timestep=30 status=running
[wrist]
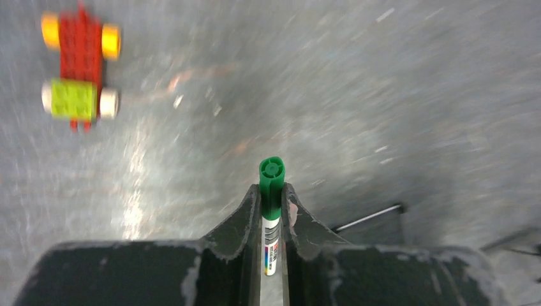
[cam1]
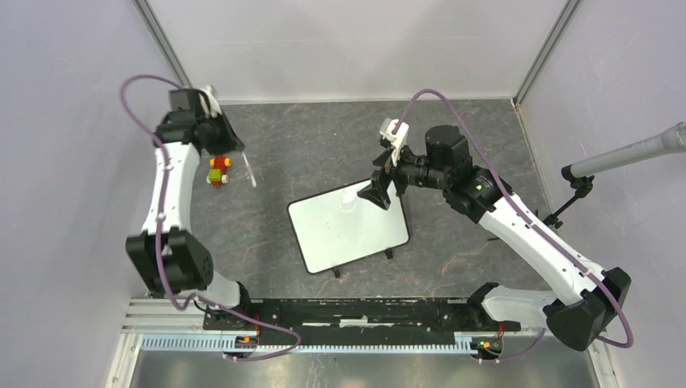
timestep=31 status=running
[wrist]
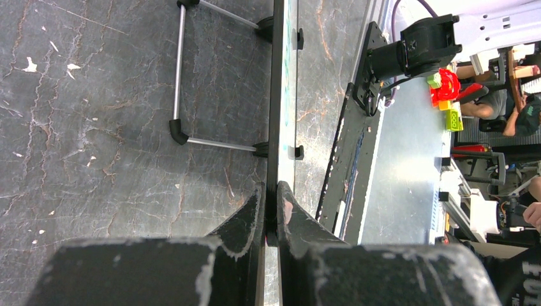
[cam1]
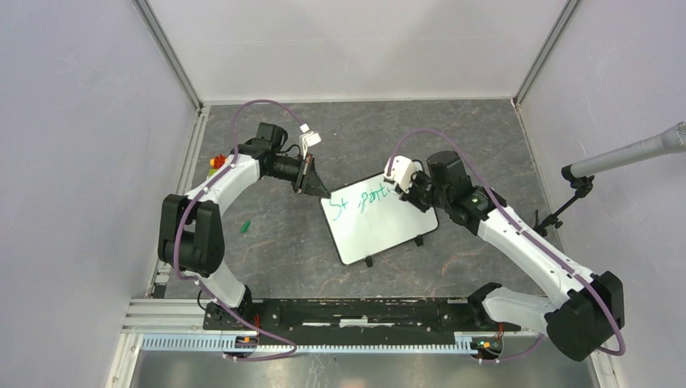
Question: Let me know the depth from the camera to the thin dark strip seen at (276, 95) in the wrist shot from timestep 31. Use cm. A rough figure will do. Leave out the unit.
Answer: 14

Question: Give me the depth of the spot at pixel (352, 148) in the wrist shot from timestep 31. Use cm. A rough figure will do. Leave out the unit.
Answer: 49

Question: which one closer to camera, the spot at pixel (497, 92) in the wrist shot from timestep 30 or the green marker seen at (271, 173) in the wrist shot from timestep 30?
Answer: green marker seen at (271, 173) in the wrist shot from timestep 30

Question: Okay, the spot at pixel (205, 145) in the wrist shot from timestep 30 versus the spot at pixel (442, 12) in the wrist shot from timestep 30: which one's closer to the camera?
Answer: spot at pixel (205, 145) in the wrist shot from timestep 30

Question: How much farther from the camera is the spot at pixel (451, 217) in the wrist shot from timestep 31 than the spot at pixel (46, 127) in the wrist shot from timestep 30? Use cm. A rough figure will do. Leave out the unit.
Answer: 56

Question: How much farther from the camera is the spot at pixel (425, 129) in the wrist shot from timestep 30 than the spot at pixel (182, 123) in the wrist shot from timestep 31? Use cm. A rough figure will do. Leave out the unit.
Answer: 20

